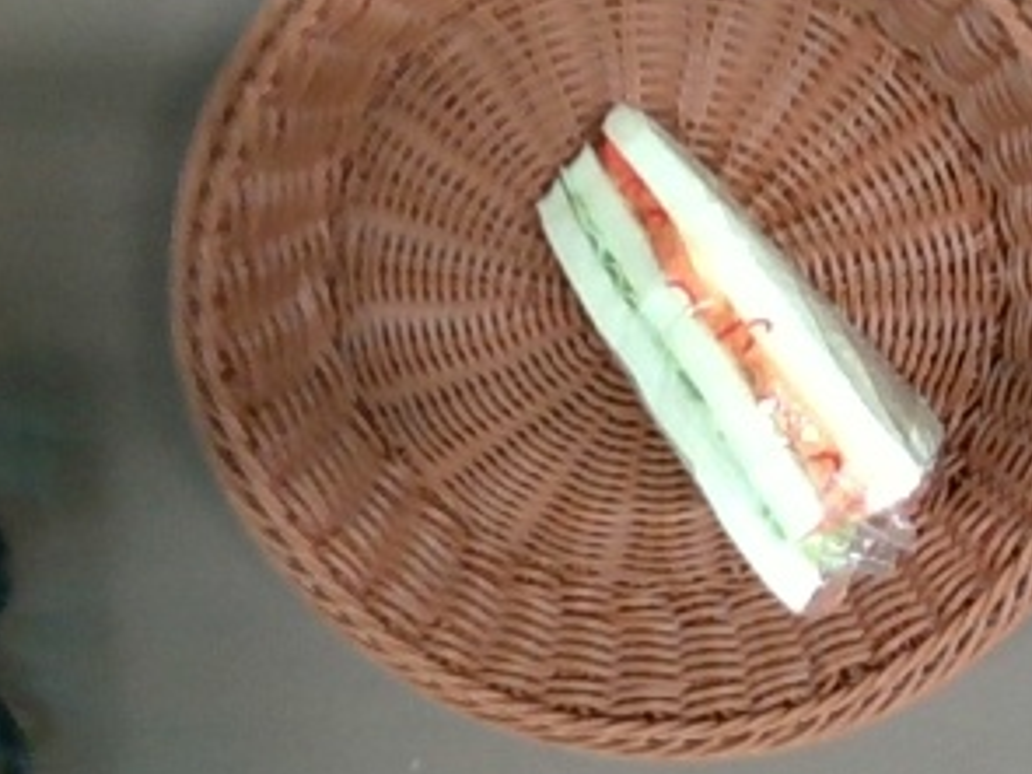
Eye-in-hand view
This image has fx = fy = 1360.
**Of the basket @ x=285, y=471 and the sandwich, which object has the smaller physical size?**
sandwich

**For the basket @ x=285, y=471 to end up at the sandwich, does it shift right or left?**
right

